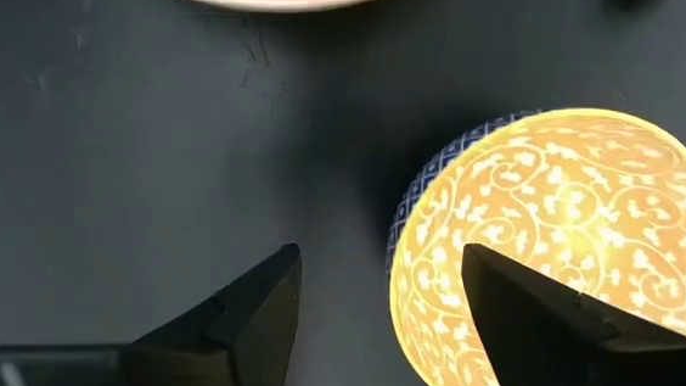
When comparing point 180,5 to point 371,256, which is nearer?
point 180,5

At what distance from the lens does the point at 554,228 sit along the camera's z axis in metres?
0.179

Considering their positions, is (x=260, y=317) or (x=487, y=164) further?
(x=487, y=164)

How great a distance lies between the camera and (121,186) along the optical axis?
0.180m

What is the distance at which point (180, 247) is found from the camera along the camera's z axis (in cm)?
18.8

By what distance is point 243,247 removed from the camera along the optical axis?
0.620 feet

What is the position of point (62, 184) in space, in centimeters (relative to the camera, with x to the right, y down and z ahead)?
(-12.7, -0.4, 17.9)

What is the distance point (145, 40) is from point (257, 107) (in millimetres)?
54

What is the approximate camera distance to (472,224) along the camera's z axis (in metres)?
0.181

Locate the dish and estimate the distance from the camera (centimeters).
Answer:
[555, 217], 17.8 centimeters

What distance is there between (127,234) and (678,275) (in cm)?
23.3

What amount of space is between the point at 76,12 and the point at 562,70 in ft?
0.697

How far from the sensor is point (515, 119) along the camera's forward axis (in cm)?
13.0

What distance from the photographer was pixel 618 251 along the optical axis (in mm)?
167

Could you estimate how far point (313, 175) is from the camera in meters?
0.183

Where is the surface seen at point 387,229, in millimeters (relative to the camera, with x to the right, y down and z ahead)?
(21, 18, 190)

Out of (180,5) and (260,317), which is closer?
(260,317)

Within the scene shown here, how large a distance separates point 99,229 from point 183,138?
2.35 inches
